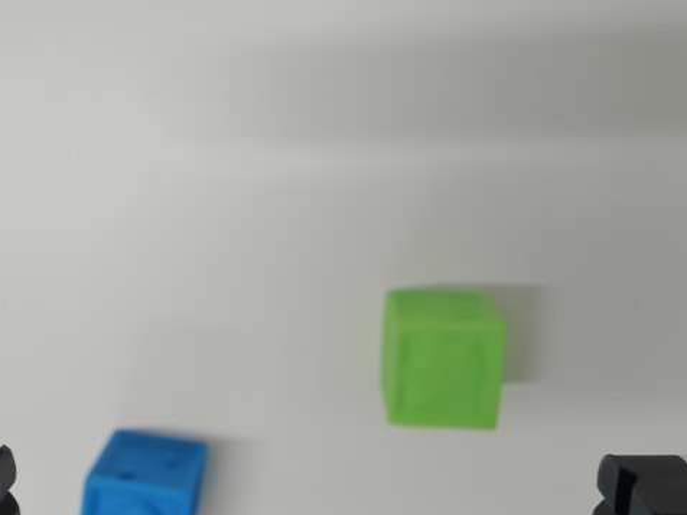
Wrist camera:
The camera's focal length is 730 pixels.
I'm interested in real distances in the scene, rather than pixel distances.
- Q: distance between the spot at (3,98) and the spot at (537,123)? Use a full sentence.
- The distance separating the spot at (3,98) and the spot at (537,123) is roughly 26.9 cm.
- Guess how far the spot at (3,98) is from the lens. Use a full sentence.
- The picture puts the spot at (3,98) at a depth of 36.8 cm.
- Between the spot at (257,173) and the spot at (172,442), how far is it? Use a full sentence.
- The vector from the spot at (172,442) to the spot at (257,173) has a length of 16.0 cm.
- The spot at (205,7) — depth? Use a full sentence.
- Along the camera's viewing axis, the spot at (205,7) is 35.9 cm out.
